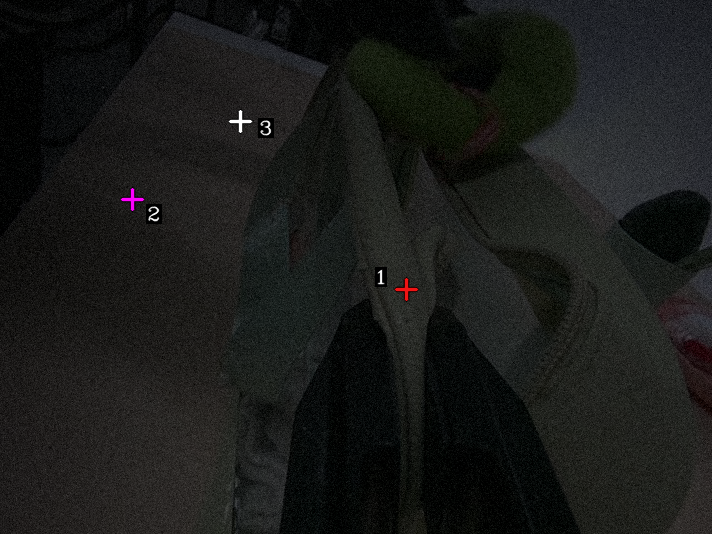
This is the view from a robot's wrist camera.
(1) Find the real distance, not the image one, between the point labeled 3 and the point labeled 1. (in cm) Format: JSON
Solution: {"answer_cm": 44.9}
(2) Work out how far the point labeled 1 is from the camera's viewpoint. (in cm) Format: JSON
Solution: {"answer_cm": 7.7}
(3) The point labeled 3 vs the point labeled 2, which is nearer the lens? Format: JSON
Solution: {"answer": "point labeled 2"}
